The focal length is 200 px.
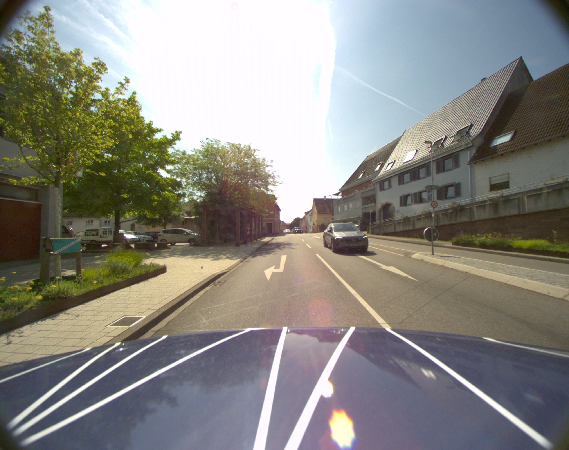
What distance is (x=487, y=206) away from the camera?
13015 mm

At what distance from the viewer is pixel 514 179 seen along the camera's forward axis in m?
15.2

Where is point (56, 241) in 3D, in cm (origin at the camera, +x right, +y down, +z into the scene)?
(-1046, 63, 911)

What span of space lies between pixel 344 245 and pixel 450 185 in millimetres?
17768

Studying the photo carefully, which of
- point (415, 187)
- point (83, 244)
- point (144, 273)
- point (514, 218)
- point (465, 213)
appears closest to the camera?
point (144, 273)

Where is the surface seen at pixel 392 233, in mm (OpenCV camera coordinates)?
(11846, 736, 22229)

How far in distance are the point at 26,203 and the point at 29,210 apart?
0.23 metres

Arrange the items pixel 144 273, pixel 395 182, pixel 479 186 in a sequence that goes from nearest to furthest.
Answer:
1. pixel 144 273
2. pixel 479 186
3. pixel 395 182

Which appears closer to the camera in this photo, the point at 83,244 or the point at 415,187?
the point at 83,244

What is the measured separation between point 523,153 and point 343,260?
17.4m

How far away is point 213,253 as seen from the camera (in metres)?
11.8

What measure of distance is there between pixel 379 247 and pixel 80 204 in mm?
16811

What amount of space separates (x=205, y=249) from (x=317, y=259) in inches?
333

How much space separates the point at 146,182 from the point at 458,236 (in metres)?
19.4

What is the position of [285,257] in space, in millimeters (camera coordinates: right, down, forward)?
(1, 1544, 10280)

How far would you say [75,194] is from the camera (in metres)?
9.24

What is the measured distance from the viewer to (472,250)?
11.2m

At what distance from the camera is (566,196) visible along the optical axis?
9757mm

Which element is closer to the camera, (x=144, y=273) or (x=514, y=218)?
(x=144, y=273)

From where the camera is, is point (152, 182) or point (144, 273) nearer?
point (144, 273)

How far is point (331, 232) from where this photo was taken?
38.3 feet

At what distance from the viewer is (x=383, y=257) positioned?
30.0 ft

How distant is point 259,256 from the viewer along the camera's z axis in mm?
11078
